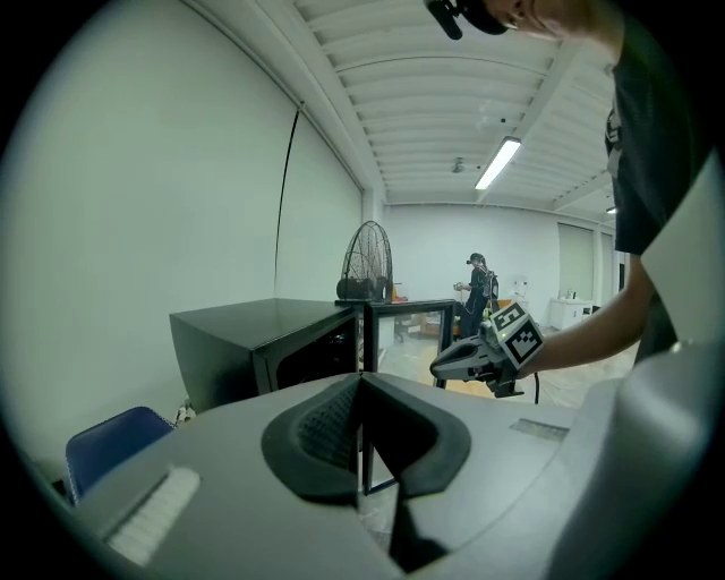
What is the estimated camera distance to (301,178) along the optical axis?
1.187 m

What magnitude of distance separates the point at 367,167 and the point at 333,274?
1.590 metres

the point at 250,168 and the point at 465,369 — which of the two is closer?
the point at 465,369

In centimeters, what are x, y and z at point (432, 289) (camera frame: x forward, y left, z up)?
(322.7, -136.8, -0.7)

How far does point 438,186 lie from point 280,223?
9.923 feet

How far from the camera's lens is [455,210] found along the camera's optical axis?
119.73 inches

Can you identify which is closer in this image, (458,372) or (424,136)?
(458,372)

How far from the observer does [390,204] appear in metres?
3.254

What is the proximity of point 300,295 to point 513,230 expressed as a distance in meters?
4.144

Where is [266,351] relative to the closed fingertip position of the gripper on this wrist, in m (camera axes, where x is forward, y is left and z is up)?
(0.076, 0.125, -0.023)

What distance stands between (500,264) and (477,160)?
6.792 ft

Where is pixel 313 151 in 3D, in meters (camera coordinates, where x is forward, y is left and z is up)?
(1.256, 0.441, 1.236)

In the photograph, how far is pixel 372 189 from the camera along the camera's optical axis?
255.7 centimetres

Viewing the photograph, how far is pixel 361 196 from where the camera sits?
8.522ft

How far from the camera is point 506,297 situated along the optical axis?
9.634 feet

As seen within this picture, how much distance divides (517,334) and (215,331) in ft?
1.465

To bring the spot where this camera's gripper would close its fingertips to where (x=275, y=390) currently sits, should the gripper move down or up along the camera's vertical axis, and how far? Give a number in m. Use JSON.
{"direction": "down", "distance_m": 0.082}

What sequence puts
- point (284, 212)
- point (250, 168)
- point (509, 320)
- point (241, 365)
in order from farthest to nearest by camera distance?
point (284, 212), point (250, 168), point (509, 320), point (241, 365)

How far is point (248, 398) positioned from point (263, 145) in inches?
49.90

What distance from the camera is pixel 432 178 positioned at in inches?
100.49

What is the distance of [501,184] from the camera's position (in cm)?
231.8

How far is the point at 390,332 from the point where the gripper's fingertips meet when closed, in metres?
0.449

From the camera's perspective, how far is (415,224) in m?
3.246

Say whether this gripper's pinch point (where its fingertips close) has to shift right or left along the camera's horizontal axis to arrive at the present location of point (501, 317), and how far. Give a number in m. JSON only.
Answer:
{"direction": "right", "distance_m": 0.227}

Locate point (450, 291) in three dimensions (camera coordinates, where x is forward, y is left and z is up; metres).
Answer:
(3.154, -1.726, -0.052)

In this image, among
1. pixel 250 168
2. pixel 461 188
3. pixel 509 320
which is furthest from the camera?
pixel 461 188

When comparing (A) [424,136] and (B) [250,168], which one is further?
(A) [424,136]
